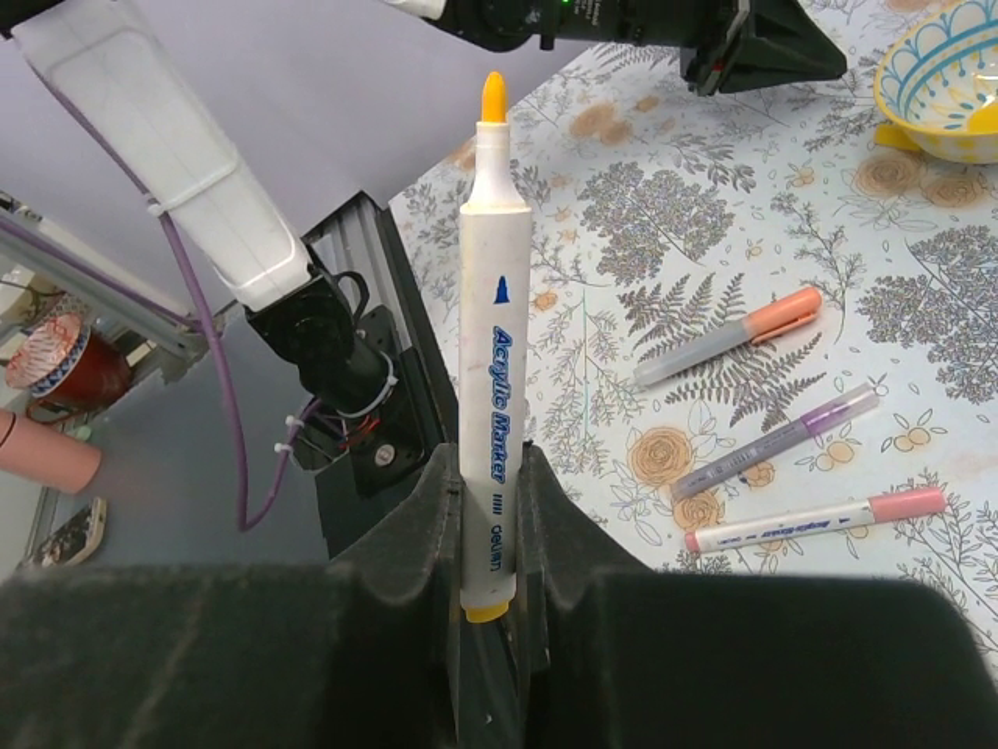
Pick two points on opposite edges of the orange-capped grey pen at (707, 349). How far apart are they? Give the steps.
Real size ~ 11.6 cm
Edge pixels: (637, 380), (821, 299)
Size in the image = sqrt((821 - 637)**2 + (380 - 299)**2) = 201 px
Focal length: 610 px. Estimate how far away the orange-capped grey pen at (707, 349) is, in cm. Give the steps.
Distance from the camera = focal length * real size / size in the image = 610 * 11.6 / 201 = 35.2 cm
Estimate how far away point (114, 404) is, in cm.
82.2
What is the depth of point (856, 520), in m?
0.299
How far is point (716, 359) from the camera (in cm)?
39.0
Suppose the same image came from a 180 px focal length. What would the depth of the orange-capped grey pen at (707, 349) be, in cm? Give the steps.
Distance from the camera = focal length * real size / size in the image = 180 * 11.6 / 201 = 10.4 cm
